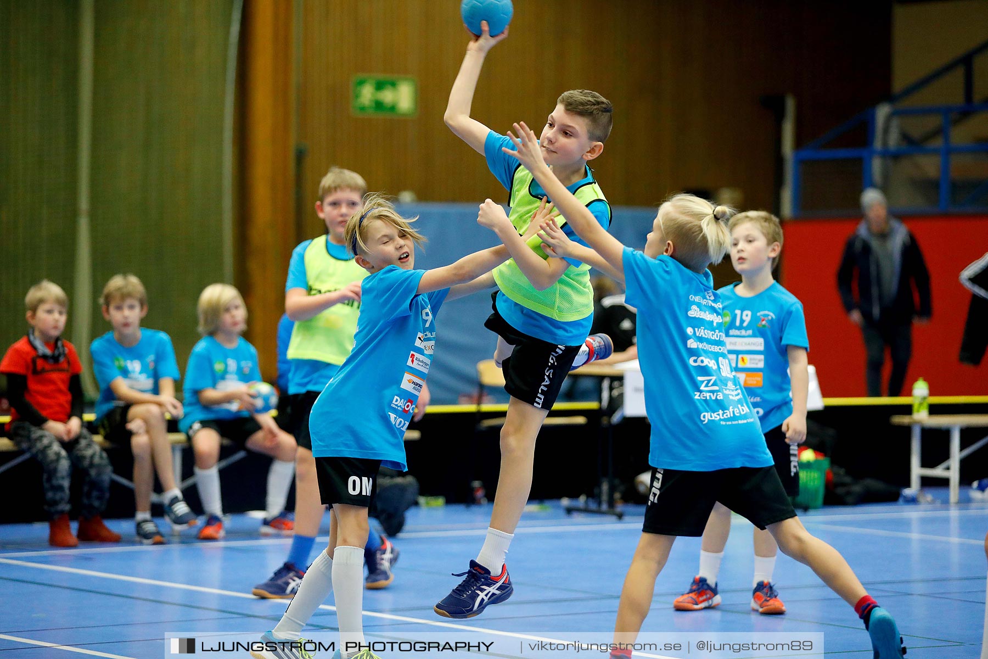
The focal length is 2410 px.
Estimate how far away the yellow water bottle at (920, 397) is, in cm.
1828.0
